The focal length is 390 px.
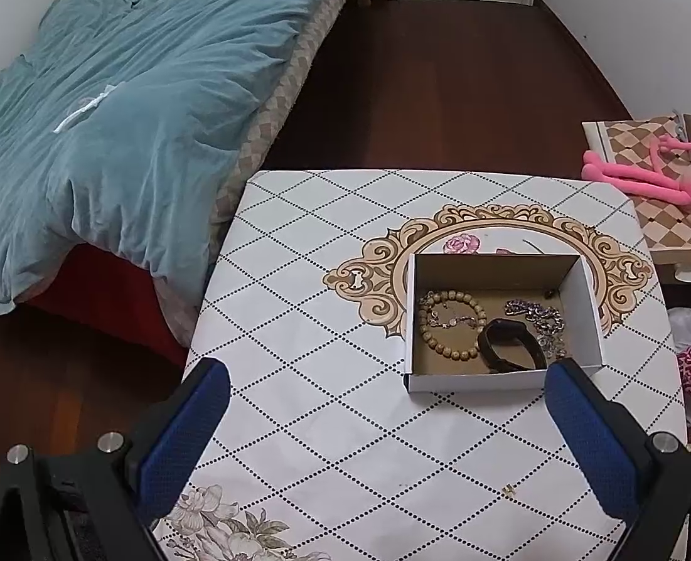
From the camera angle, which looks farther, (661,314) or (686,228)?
(686,228)

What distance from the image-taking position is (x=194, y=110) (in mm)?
451

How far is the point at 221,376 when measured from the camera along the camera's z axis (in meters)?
0.11

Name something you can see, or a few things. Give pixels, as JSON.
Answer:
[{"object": "chunky silver chain", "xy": [539, 318]}, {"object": "black band", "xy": [511, 349]}, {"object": "wooden bead bracelet", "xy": [448, 327]}]

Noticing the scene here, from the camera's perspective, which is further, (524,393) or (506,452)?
(524,393)

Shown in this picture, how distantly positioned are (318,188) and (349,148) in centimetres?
75.3

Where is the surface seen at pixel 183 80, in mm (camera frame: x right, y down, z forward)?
(-241, -278, 465)

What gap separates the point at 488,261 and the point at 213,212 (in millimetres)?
363

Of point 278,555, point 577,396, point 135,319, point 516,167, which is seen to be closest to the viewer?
point 577,396

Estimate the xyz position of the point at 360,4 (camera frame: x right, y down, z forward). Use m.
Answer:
(0.050, -1.613, 1.847)

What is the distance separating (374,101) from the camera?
4.338 ft

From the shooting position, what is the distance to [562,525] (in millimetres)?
269

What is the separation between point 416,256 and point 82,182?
396 mm

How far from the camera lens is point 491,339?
0.38 m

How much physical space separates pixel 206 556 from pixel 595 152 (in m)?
1.11

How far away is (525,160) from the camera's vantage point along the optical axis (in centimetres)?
109.0

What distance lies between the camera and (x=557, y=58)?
1.40 meters

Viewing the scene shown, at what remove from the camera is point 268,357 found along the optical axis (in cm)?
40.6
